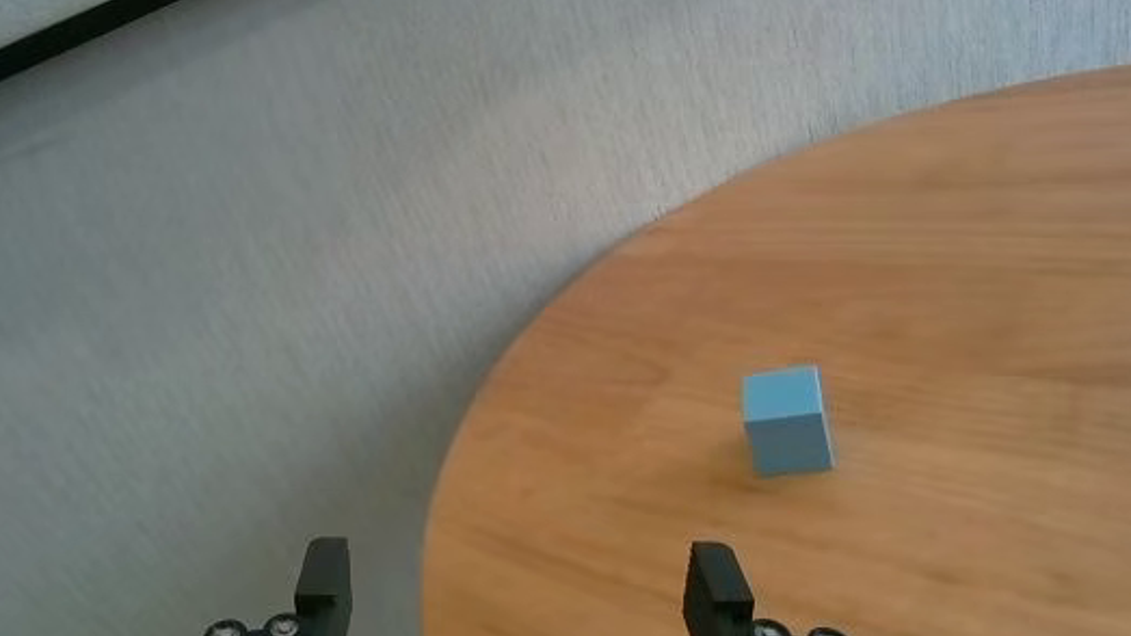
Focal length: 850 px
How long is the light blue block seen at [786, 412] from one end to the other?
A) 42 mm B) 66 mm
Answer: A
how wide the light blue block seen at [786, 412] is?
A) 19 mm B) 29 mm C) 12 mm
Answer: B
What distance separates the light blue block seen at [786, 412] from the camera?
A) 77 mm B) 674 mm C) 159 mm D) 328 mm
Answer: D
